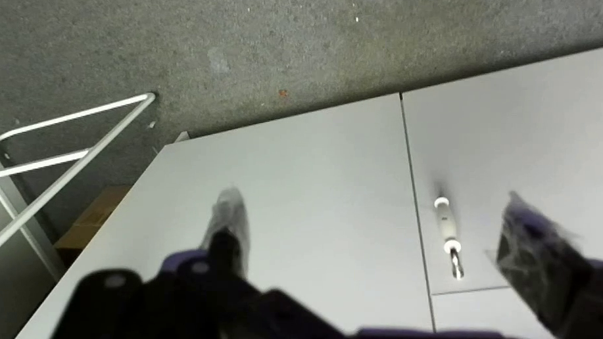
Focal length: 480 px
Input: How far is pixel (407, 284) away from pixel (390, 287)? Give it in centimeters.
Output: roughly 1.8 centimeters
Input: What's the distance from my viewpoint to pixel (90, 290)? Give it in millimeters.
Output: roughly 105 millimeters
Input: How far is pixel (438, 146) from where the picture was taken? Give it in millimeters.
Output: roughly 774 millimeters
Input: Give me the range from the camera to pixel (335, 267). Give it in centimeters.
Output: roughly 60.2 centimeters
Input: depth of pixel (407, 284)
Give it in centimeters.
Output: roughly 54.7 centimeters
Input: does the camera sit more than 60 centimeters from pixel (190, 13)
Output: yes
